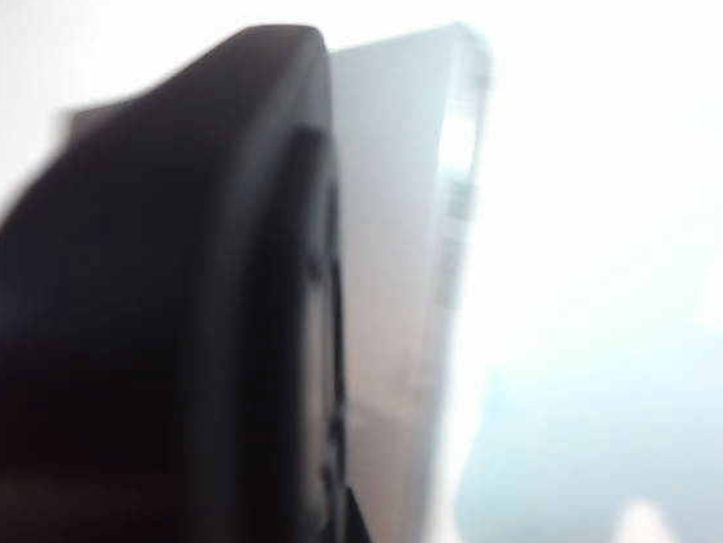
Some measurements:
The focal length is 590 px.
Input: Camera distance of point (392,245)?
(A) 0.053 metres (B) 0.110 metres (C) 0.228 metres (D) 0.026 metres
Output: C
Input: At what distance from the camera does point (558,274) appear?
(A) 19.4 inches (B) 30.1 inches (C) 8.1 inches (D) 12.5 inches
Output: C
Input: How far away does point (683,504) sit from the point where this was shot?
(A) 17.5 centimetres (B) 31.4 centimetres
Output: A
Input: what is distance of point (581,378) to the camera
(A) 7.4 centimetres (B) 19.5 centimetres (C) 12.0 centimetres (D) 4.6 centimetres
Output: B
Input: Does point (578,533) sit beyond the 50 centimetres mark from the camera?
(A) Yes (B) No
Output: B
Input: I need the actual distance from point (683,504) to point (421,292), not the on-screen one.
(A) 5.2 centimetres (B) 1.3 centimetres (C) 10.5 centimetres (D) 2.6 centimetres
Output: C
